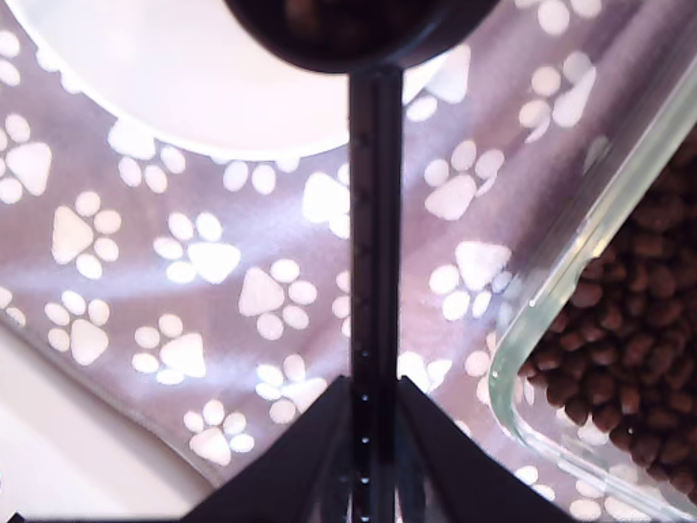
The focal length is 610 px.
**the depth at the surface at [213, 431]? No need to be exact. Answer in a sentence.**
The image puts the surface at [213, 431] at a depth of 270 mm.

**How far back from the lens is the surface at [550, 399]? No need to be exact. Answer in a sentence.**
The surface at [550, 399] lies at roughly 190 mm from the camera.

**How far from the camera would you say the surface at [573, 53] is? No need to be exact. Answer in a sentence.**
Looking through the camera, the surface at [573, 53] is about 205 mm away.

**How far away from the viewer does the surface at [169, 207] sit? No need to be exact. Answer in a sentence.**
The distance between the camera and the surface at [169, 207] comes out to 242 mm.

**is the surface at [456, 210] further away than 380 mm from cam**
no

